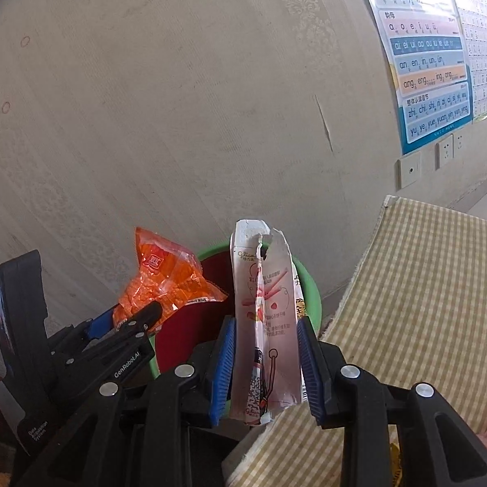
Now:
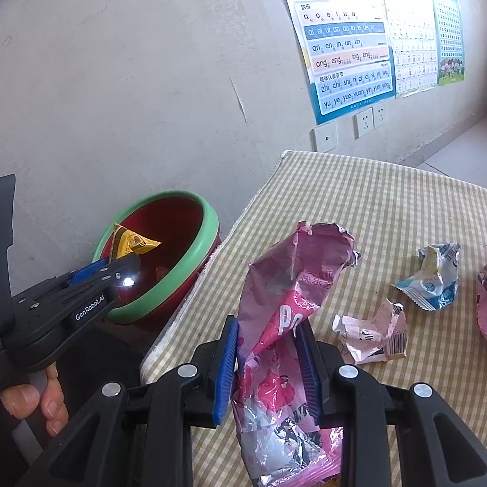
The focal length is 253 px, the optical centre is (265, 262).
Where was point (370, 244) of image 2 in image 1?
out of view
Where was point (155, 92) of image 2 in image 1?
[225, 109]
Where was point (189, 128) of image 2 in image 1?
[267, 156]
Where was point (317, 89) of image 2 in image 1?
[404, 113]
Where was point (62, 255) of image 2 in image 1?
[109, 295]
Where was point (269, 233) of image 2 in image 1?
[385, 320]
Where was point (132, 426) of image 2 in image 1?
on the gripper
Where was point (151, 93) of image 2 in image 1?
[219, 110]
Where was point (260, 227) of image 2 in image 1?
[373, 311]
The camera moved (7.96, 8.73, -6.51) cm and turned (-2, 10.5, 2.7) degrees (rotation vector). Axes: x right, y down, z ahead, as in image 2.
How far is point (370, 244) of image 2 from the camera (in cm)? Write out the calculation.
Same point in image 1: out of view, so can't triangulate
Depth by eye ≈ 28.0 cm
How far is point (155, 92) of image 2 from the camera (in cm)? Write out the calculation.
Same point in image 1: (225, 109)
Lens distortion: too large to triangulate
Depth by eye ≈ 36.9 cm
